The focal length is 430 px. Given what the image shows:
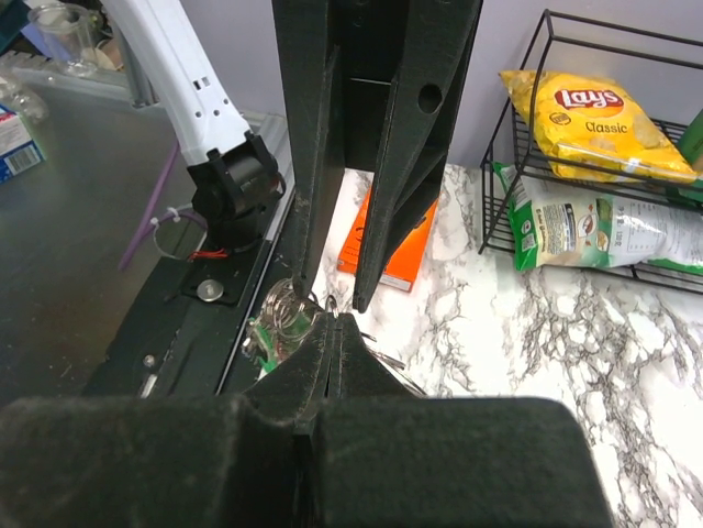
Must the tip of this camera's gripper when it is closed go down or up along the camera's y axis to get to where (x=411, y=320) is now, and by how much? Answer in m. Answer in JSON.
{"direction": "down", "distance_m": 0.045}

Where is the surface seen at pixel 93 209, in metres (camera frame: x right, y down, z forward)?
(-0.348, -0.076, 0.571)

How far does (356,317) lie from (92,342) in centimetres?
28.7

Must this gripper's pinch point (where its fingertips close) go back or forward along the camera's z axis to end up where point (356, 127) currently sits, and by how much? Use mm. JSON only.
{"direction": "forward", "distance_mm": 45}

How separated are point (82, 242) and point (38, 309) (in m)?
0.10

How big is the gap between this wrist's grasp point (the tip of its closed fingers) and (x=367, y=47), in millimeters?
104

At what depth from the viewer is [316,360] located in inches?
3.92

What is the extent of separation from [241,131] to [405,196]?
337mm

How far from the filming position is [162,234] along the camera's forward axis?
0.56 metres

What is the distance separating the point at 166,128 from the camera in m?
0.69

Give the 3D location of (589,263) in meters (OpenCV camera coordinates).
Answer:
(0.301, -0.004, 0.549)

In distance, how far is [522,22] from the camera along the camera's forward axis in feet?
1.85

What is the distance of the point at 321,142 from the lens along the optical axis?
15.7cm

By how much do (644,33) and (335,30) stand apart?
0.58 meters

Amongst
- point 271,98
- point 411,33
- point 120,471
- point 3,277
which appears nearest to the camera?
point 120,471

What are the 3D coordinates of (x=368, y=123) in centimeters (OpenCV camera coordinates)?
(0.6, -6.3, 19.1)

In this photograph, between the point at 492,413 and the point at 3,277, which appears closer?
the point at 492,413

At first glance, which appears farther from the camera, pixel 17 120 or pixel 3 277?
pixel 17 120

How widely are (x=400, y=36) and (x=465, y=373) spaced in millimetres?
397

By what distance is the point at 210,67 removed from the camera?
42.7 centimetres

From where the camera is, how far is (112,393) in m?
0.42

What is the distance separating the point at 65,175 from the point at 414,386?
558 mm

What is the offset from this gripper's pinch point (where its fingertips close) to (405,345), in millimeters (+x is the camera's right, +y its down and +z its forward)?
(65, 72, 347)

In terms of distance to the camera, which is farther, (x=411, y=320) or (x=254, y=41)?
(x=254, y=41)

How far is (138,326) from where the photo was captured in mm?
471

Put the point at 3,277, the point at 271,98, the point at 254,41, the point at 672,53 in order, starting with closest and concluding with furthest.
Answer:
the point at 3,277, the point at 672,53, the point at 254,41, the point at 271,98

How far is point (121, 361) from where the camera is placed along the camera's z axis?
44.4 cm
